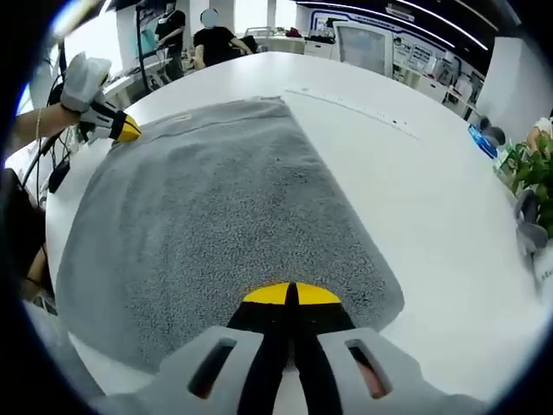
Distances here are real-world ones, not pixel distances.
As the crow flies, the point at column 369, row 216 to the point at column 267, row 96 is 11.4 inches.
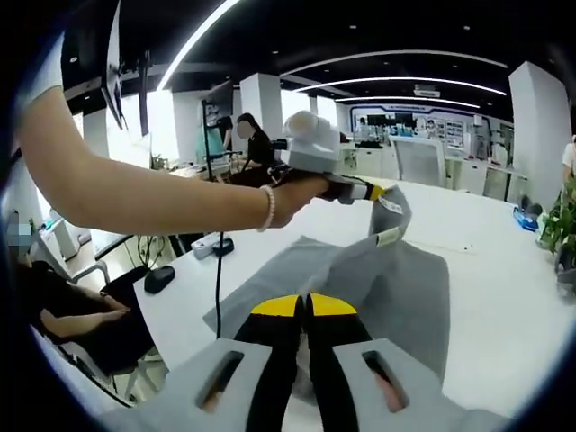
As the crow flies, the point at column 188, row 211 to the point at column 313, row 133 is 6.3 inches.
